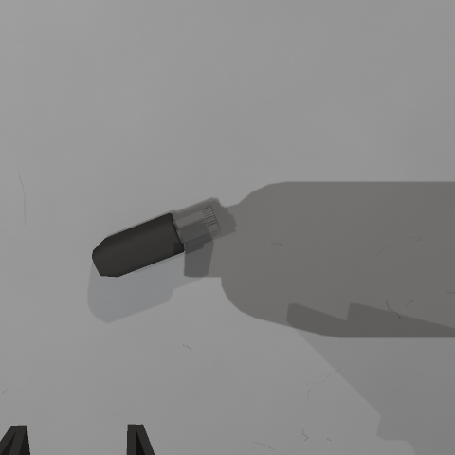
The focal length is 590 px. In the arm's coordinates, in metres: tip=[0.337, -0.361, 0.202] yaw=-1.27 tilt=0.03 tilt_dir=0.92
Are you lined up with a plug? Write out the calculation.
Plug: pixel (154, 241)
Going straight down, the gripper lands at: (111, 212)
Error right in the picture ≈ 0.017 m
Error up in the picture ≈ -0.005 m
Picture right, in the arm's axes = (cos(yaw), sin(yaw)) = (cos(-1.27), sin(-1.27)) = (0.296, -0.955)
Picture up, in the arm's axes = (-sin(yaw), cos(yaw)) = (0.955, 0.296)
Move = error right × picture right + error up × picture up = 0.017 × (0.296, -0.955) + (-0.005) × (0.955, 0.296) = (0.000, -0.018) m
Target = tip + move = (0.337, -0.361) + (0.000, -0.018) = (0.337, -0.379) m
Length of the move = √(0.000² + (-0.018)²) = 0.018 m
Lined up (within 0.02 m)? 0.018 < 0.02, so yes
